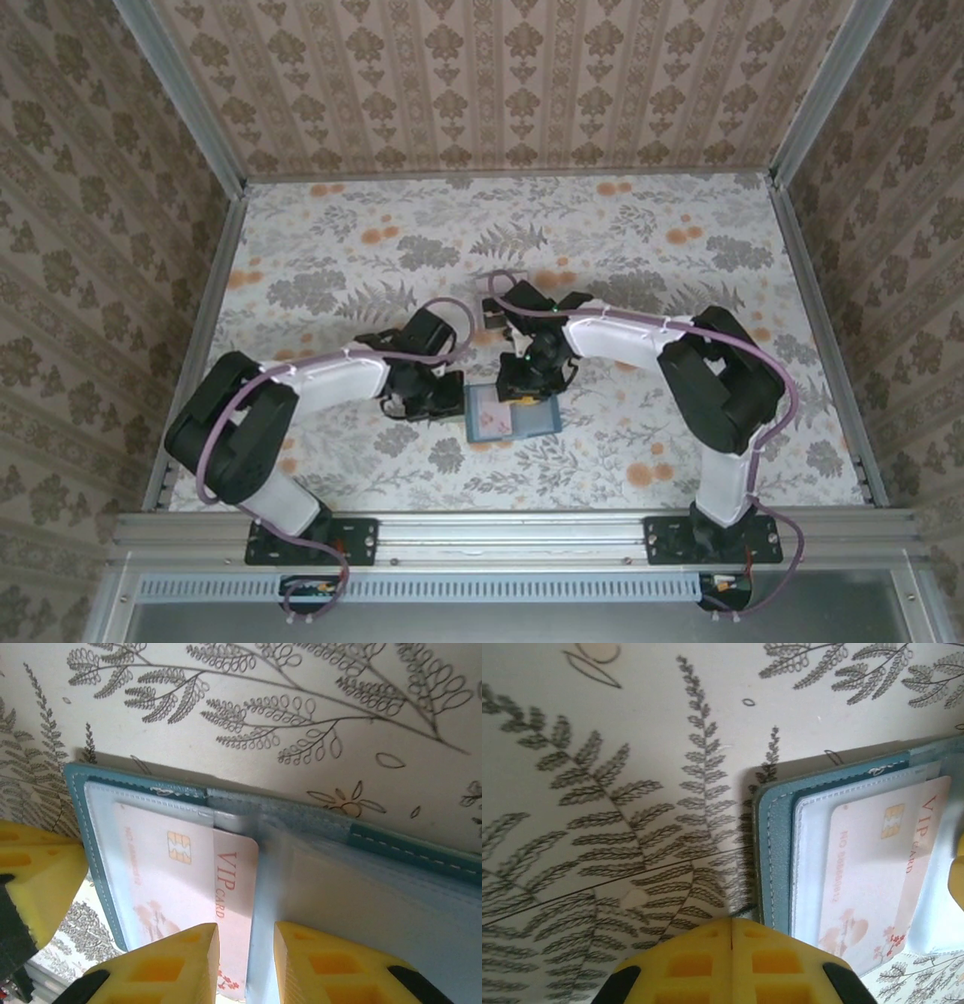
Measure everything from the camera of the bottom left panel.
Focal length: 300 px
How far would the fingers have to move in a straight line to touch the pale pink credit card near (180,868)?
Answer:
about 3.2 centimetres
